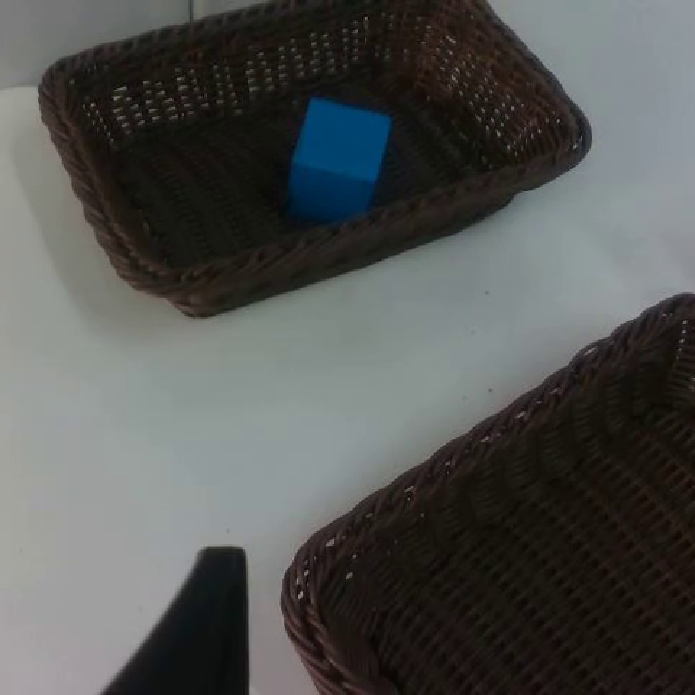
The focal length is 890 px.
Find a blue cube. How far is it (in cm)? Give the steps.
Location: (343, 138)
Opposite edges: (294, 153), (379, 174)
Size in the image = √((379 − 294)² + (174 − 153)²) = 88 px
True size ≈ 4.9 cm
Distance from the camera = focal length × true size ÷ size in the image = 890 × 4.9 ÷ 88 = 49.6 cm
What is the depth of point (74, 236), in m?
0.555
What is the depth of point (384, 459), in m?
0.480
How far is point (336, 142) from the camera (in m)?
0.510
